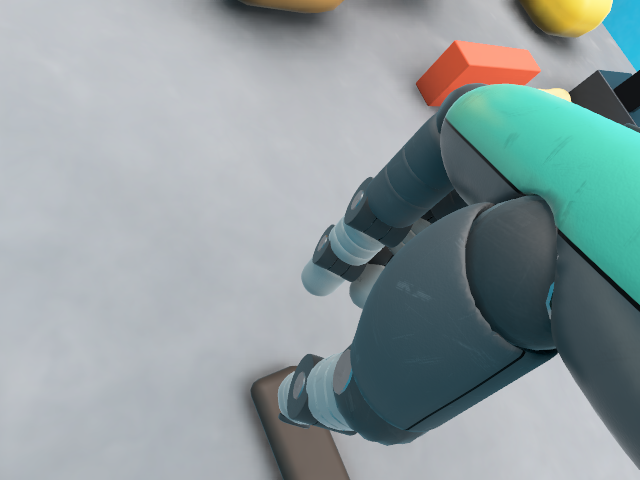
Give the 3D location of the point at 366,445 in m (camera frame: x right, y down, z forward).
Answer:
(0.028, 0.122, 0.296)

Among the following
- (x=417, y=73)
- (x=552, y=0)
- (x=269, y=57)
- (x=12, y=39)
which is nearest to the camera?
(x=12, y=39)

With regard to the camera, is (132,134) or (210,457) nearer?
(210,457)

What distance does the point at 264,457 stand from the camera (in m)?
0.264

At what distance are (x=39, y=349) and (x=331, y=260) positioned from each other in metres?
0.145

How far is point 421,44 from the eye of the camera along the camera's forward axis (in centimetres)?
55.3

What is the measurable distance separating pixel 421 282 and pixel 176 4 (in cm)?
36.9

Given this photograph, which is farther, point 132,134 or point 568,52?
point 568,52

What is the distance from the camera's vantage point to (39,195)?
268mm

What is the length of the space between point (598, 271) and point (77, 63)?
1.094 ft

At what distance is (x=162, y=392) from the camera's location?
0.254 m

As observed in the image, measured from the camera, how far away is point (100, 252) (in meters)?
0.271

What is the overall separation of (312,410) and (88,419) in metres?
0.130

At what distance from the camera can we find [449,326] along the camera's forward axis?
0.325 ft

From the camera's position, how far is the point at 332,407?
147mm

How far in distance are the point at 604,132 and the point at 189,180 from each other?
264 millimetres

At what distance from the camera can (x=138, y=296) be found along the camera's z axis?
0.885 ft

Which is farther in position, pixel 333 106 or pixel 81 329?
pixel 333 106

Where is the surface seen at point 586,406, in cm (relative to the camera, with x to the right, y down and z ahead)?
(21.9, 13.7, 41.1)

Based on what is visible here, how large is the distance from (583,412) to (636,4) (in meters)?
2.462

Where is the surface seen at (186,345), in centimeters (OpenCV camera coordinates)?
(-7.2, 5.7, 27.1)

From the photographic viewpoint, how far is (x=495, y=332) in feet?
0.312

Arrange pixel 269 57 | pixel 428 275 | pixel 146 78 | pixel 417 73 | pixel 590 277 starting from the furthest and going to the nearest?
pixel 417 73
pixel 269 57
pixel 146 78
pixel 428 275
pixel 590 277
